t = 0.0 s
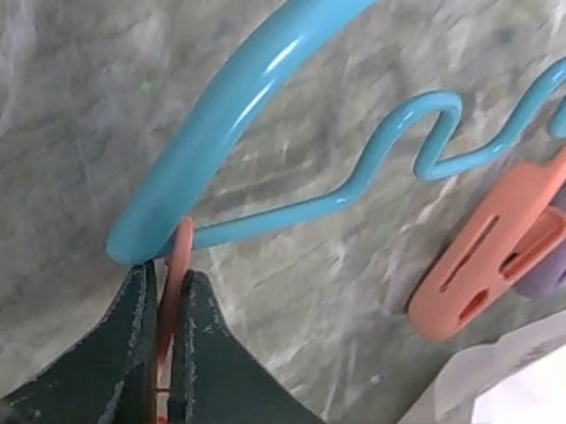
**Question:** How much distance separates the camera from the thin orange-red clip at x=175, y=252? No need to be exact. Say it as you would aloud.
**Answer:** Fourteen centimetres

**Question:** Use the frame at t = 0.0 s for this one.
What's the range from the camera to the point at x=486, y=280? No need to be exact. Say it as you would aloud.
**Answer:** Twenty-two centimetres

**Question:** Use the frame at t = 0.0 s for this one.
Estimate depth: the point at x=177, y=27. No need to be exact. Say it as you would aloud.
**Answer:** Fourteen centimetres

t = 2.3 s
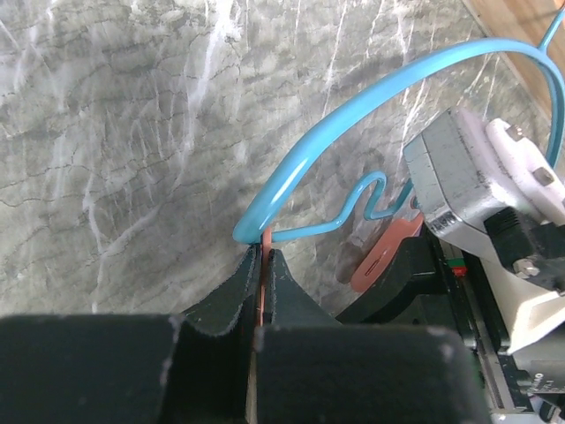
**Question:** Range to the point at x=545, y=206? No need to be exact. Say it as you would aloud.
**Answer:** Nine centimetres

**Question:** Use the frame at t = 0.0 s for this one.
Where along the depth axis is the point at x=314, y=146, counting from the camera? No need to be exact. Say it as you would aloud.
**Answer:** Eighteen centimetres

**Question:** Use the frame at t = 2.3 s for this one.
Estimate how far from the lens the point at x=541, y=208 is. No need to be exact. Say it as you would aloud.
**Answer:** Nine centimetres

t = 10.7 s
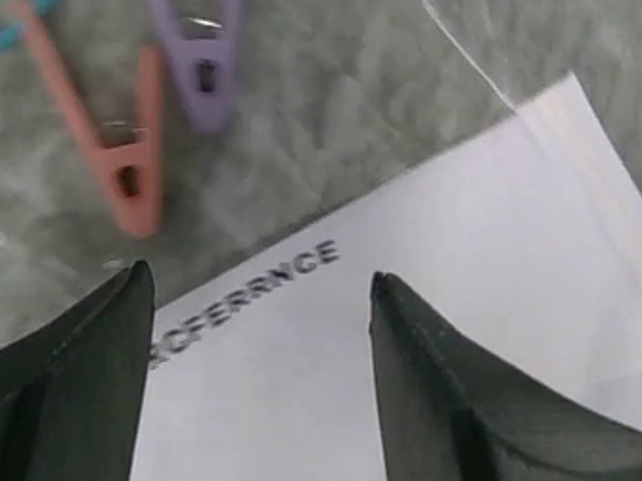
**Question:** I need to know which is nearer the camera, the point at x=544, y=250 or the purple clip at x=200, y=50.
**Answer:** The purple clip at x=200, y=50

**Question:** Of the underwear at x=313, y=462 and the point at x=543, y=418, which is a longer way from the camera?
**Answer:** The underwear at x=313, y=462

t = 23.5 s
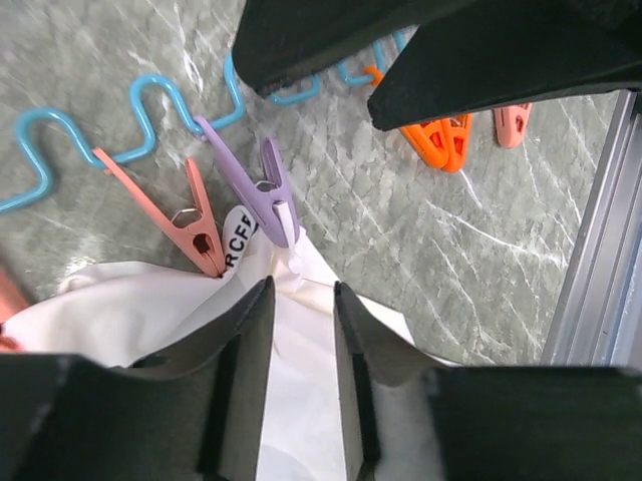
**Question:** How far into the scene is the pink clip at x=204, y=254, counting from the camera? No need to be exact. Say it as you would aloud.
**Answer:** Nineteen centimetres

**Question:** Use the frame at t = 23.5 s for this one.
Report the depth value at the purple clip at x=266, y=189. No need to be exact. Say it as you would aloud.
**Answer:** Twenty-one centimetres

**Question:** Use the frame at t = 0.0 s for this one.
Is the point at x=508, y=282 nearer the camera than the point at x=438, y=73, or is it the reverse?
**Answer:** The point at x=438, y=73

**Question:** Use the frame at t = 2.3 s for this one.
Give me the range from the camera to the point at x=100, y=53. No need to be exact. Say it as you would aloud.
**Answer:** Thirteen centimetres

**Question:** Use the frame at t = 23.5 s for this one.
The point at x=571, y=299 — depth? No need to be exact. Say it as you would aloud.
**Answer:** Thirty-two centimetres

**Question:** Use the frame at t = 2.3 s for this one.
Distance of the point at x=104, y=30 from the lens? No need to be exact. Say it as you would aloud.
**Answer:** Twelve centimetres

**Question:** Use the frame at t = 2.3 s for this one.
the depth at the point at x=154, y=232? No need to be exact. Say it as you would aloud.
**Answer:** Sixteen centimetres

